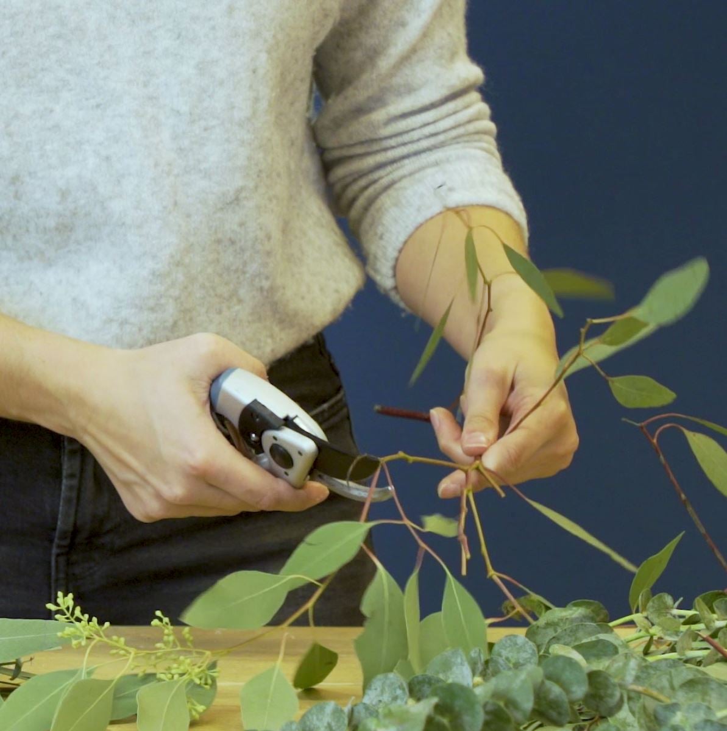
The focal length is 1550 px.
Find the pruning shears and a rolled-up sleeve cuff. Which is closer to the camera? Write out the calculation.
Pruning shears: at (286, 437), depth: about 69.9 cm
Rolled-up sleeve cuff: at (428, 203), depth: about 94.6 cm
Comparison: 69.9 < 94.6
Answer: pruning shears
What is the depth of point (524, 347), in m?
0.803
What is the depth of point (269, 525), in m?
0.927
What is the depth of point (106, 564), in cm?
88.3
